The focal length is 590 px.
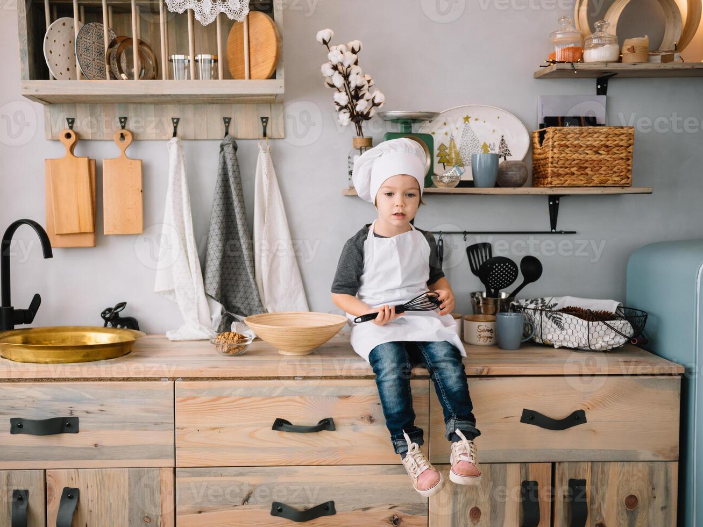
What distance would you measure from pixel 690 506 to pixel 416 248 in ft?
3.39

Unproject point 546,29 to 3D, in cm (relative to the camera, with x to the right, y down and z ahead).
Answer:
(67, -80, 204)

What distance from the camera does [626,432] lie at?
5.40 feet

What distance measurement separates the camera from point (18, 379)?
60.7 inches

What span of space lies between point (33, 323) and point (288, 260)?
35.7 inches

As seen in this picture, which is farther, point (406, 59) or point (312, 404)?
point (406, 59)

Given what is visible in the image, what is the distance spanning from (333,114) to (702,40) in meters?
1.29

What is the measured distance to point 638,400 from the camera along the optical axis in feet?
5.41

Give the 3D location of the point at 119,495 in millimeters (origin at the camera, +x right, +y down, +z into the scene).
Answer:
(-626, 624, 1569)

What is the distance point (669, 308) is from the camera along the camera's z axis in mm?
1750

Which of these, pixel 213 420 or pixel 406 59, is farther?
pixel 406 59

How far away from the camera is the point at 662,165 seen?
2.10 metres

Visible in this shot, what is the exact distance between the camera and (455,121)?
2.03m

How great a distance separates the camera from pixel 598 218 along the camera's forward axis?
2.11 m

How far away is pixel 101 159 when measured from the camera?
6.51ft

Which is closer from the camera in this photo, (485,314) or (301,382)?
(301,382)

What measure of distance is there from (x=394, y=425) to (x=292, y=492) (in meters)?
0.35

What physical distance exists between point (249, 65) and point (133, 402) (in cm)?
107

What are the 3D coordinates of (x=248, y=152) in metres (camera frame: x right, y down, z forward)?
(-0.36, -0.38, 2.01)

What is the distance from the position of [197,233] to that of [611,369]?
1371mm

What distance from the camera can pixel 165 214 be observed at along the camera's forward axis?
197 centimetres
